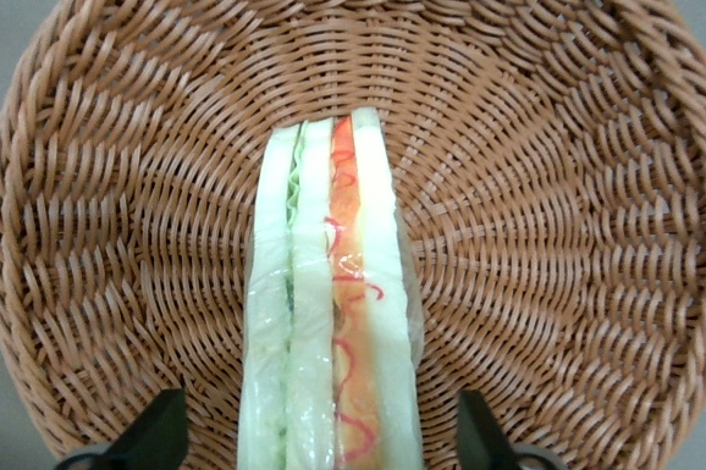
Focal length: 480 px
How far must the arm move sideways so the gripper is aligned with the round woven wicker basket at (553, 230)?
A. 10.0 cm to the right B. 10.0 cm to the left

A

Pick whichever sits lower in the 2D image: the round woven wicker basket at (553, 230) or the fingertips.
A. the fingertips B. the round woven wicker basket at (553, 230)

A

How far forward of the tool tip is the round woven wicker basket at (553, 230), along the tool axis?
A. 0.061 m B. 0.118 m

A

